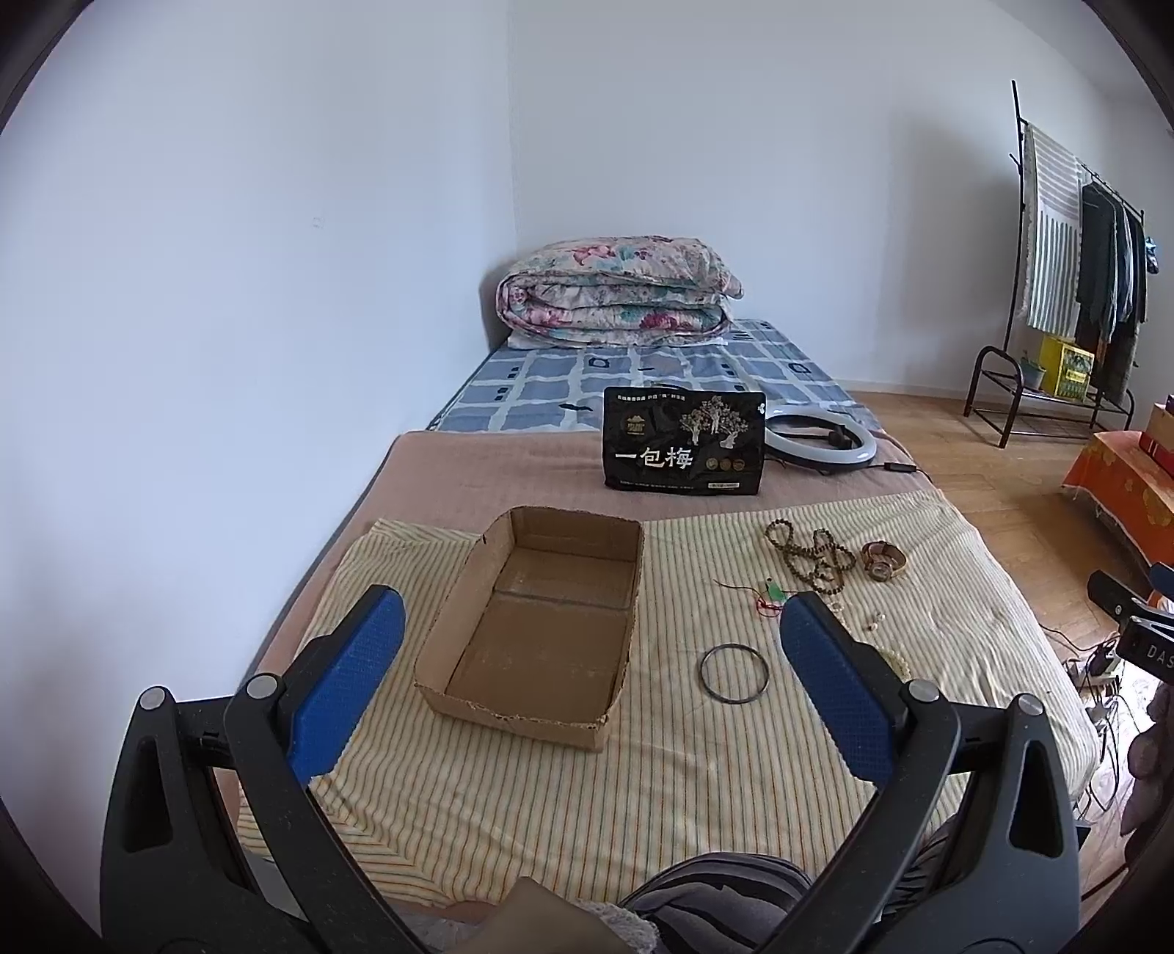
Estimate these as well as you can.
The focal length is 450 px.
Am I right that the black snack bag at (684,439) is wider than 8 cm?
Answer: yes
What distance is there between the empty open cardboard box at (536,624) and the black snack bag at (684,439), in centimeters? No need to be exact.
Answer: 33
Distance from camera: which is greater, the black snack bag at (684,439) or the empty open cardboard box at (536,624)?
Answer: black snack bag
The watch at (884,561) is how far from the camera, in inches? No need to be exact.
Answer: 19
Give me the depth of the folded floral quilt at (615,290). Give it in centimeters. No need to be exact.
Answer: 127
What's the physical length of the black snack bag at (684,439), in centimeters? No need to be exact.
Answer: 24
